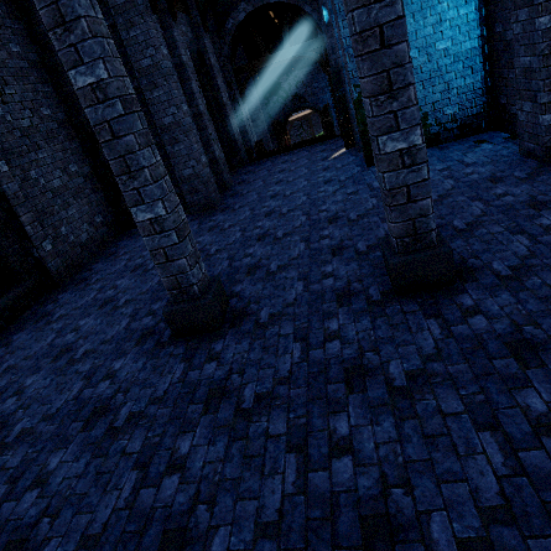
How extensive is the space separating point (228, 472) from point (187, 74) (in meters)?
11.5

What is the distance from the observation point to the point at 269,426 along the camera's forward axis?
12.3ft

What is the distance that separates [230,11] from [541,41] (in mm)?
14455

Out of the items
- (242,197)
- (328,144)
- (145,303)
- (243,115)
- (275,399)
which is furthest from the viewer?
(243,115)

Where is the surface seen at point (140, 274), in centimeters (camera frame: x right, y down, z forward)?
(-293, -4, 844)

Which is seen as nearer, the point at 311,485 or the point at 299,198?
the point at 311,485

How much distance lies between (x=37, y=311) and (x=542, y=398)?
8735mm

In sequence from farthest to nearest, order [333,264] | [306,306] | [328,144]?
[328,144] > [333,264] > [306,306]

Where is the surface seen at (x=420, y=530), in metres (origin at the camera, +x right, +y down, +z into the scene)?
(0.91, 1.61, 2.67)

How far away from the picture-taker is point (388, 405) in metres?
3.59

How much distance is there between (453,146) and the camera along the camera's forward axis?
10132mm

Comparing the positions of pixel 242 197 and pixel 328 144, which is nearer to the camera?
pixel 242 197

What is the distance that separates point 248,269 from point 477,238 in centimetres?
361

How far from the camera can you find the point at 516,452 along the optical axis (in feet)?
9.62

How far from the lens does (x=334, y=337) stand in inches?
183

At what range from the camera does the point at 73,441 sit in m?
4.33

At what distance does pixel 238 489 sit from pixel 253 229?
6.26m

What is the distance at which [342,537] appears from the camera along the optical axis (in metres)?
2.75

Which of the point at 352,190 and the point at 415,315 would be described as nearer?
the point at 415,315

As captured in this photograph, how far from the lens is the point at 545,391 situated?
10.8ft

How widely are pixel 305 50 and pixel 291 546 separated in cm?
1948

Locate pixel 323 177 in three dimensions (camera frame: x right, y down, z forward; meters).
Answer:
(1.34, -2.78, 11.12)

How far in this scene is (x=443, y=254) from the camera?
4.68 metres
